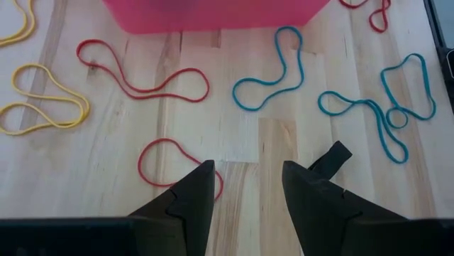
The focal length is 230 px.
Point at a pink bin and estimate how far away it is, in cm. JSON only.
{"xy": [144, 16], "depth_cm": 22.2}
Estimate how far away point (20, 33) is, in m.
0.219
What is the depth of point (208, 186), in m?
0.082
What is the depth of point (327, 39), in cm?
29.4
